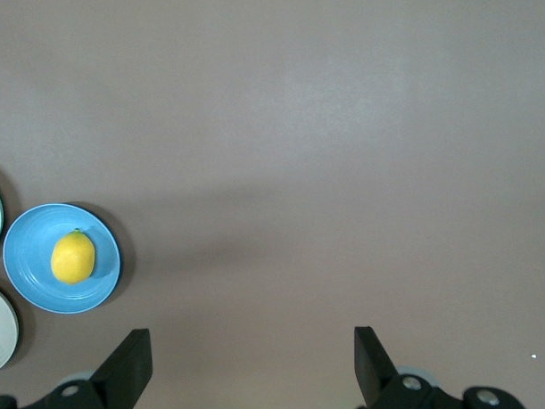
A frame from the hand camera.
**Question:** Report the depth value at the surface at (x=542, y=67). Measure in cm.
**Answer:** About 55.9 cm

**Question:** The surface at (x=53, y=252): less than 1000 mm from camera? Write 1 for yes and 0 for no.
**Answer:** 1

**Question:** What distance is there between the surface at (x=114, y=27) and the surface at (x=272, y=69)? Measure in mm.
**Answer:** About 261 mm

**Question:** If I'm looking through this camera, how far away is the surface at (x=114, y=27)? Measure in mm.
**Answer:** About 553 mm

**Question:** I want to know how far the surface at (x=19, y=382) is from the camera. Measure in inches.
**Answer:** About 25.7 in

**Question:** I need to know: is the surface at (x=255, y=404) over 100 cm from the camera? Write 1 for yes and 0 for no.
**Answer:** 0

